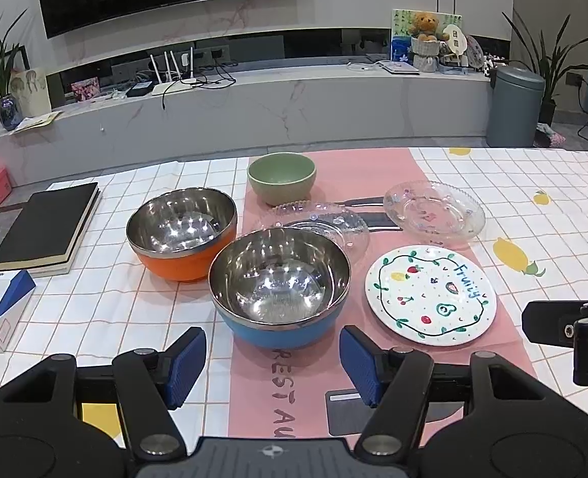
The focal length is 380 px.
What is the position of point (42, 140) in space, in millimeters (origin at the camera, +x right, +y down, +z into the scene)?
(-1171, -472, 1452)

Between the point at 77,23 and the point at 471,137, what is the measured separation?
194.5 centimetres

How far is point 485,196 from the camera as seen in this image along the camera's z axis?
54.2cm

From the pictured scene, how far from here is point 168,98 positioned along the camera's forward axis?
1451 mm

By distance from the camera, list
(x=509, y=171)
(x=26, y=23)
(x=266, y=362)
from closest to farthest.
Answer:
(x=266, y=362) < (x=509, y=171) < (x=26, y=23)

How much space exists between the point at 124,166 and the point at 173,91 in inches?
16.76

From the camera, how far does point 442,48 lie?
155.9 cm

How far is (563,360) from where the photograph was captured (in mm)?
301

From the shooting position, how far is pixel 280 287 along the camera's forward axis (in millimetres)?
361

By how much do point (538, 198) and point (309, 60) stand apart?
1.431m

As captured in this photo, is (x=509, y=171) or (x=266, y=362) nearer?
(x=266, y=362)

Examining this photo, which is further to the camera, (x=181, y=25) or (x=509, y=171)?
(x=181, y=25)

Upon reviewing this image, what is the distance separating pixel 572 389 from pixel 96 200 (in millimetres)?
702

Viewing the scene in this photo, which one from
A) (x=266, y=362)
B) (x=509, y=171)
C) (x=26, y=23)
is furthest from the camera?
(x=26, y=23)

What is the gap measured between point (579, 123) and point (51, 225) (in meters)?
2.820

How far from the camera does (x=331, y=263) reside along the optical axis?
0.352 meters

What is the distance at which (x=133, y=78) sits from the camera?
157.9 centimetres

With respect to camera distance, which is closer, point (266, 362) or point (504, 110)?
point (266, 362)

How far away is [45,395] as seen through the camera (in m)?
0.075

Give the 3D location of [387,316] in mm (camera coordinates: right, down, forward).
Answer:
(91, 75, 355)

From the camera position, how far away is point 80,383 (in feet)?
0.266

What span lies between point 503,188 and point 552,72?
163.6cm

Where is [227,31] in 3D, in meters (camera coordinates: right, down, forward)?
(-0.292, -0.954, 1.531)
